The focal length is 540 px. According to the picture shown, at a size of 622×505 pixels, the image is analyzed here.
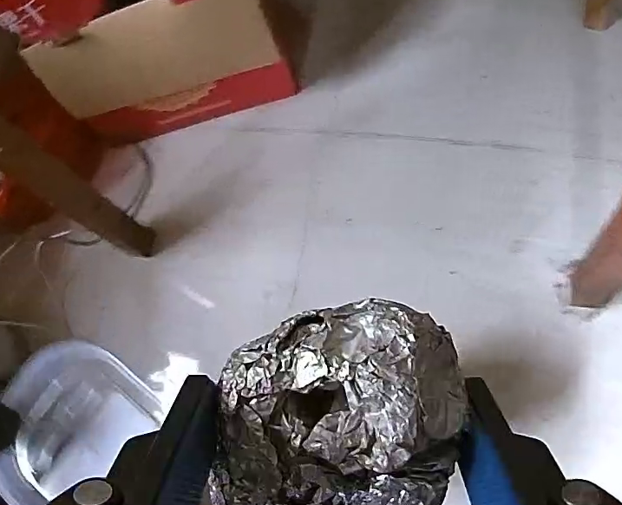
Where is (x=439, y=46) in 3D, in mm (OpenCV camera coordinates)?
(215, -349, 838)

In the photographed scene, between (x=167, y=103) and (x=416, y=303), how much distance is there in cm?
50.2

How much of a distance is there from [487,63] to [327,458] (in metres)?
0.841

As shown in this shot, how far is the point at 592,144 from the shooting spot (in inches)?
28.34

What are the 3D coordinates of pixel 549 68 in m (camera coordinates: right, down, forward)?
(0.389, -0.303, 0.778)

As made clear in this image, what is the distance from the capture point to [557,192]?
710mm

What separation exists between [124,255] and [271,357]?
788 millimetres

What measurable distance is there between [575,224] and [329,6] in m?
0.589

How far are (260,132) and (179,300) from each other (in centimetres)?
30.1

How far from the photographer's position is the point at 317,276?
29.64 inches

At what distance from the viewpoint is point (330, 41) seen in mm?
891

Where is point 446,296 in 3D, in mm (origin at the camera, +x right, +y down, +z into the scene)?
(181, 59, 701)

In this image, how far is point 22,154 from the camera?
0.550 meters

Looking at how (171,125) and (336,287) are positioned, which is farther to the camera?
(171,125)

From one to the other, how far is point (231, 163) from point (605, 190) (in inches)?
22.94

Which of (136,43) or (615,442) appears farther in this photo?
(136,43)

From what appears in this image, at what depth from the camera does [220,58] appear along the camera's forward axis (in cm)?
74.4

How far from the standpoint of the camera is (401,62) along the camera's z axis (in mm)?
844

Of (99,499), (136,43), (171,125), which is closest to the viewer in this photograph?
(99,499)

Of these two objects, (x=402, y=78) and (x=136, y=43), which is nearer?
(x=136, y=43)

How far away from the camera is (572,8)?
31.80 inches

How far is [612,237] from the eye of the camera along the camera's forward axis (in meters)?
0.467

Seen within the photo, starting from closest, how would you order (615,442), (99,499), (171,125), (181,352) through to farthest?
1. (99,499)
2. (615,442)
3. (181,352)
4. (171,125)
